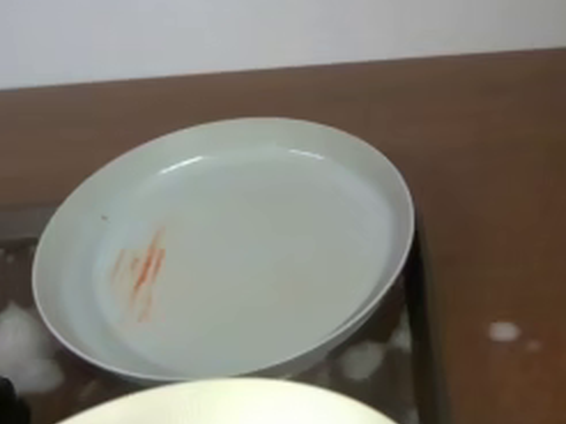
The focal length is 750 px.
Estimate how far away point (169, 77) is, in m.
0.628
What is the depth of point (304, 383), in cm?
28.9
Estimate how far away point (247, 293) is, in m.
0.366
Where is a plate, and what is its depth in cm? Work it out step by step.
Pixel: (219, 259)
Edge pixels: (36, 260), (411, 238)
Size in pixels = sqrt((411 - 36)**2 + (260 - 238)**2) = 376 px
True size ~ 18.4 cm
Depth = focal length * true size / size in pixels = 750 * 18.4 / 376 = 36.7 cm
